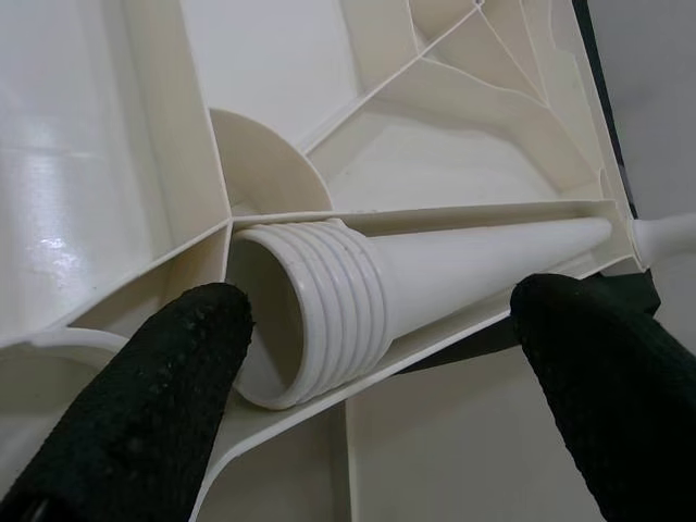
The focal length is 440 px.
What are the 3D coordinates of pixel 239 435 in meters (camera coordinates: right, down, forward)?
(-0.025, 0.039, 0.099)

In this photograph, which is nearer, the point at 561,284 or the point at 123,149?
the point at 561,284

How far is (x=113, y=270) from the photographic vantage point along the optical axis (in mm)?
103

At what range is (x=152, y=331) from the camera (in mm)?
72

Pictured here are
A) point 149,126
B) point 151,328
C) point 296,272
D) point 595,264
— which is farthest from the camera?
point 595,264

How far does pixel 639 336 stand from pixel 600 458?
20mm

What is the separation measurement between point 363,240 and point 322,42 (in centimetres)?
10.0

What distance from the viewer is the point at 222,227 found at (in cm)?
9.9

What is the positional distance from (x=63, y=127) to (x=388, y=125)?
0.390 feet

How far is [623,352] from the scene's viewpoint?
0.068 meters

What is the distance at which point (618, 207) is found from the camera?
0.341 metres

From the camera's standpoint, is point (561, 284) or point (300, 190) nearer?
point (561, 284)

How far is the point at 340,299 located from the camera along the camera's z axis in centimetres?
10.0

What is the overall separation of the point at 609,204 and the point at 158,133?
0.322m

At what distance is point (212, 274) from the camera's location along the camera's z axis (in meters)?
0.097

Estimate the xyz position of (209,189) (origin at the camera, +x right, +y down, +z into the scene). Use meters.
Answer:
(-0.033, -0.016, 0.102)

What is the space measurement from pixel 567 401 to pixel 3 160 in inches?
4.84

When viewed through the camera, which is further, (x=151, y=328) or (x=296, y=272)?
(x=296, y=272)

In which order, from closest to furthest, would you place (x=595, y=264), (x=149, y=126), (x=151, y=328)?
1. (x=151, y=328)
2. (x=149, y=126)
3. (x=595, y=264)

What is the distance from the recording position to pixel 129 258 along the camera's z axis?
0.106 meters

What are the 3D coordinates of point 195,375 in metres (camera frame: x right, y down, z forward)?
(-0.025, 0.019, 0.072)

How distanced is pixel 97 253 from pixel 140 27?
0.212 ft

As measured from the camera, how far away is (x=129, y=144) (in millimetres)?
115
